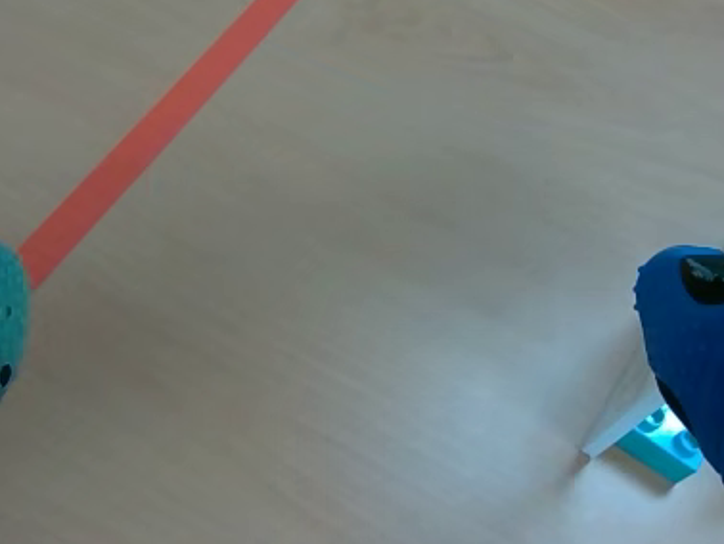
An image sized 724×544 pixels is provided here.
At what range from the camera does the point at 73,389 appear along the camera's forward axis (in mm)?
308

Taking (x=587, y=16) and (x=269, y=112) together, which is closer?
(x=269, y=112)

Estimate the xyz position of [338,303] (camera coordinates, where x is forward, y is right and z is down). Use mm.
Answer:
(333, -10, 14)

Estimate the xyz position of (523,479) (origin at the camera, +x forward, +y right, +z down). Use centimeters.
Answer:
(29.9, 6.5, 8.3)

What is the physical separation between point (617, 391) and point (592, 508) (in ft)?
0.159

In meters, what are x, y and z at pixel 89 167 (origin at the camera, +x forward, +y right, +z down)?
(0.361, -0.129, -0.050)

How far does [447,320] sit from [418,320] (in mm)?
13

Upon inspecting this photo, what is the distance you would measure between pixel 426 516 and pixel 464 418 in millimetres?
43

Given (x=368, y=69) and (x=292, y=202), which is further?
(x=368, y=69)

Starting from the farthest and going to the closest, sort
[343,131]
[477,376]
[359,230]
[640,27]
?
[640,27] > [343,131] > [359,230] > [477,376]

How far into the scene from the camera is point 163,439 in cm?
30.0

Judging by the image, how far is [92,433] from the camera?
0.986ft

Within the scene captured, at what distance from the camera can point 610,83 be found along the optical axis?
405 mm

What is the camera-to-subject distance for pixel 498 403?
1.032 feet

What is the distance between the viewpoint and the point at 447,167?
37.2 centimetres

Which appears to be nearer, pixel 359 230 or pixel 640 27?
pixel 359 230

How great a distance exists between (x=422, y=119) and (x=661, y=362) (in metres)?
0.295

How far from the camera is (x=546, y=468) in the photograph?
11.89 inches

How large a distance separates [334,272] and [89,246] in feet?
0.360

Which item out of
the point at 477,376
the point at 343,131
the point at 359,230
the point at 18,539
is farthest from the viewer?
the point at 343,131

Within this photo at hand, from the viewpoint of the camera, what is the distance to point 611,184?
0.372 meters

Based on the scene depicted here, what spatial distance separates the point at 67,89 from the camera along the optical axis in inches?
15.07

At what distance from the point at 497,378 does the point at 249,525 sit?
11.7 cm
